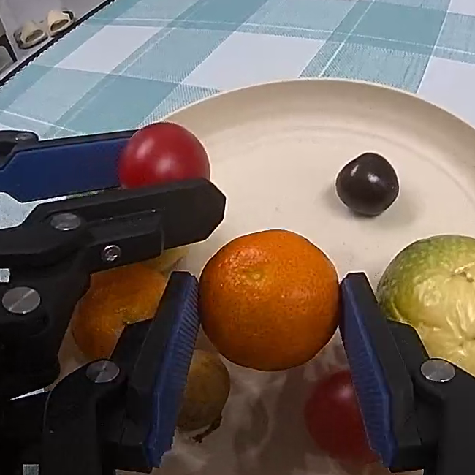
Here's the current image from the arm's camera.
### For the dark purple fruit seen at <366, 188> to have a smaller x coordinate than the orange seen at <269, 290>, which way must the x-axis increase across the image: left or right? Format: JSON
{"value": "left"}

### In standard image coordinates, where y grows downward, which of the dark purple fruit seen at <366, 188> or the orange seen at <269, 290> has the smaller y value? Format: JSON
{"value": "the dark purple fruit"}

### Which direction, right or left, in the image should the dark purple fruit seen at <366, 188> be carried to place it onto the orange seen at <269, 290>? Format: JSON
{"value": "left"}

### When painting this scene from back to front, would the orange seen at <269, 290> be painted before the dark purple fruit seen at <366, 188>? Format: JSON
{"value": "no"}

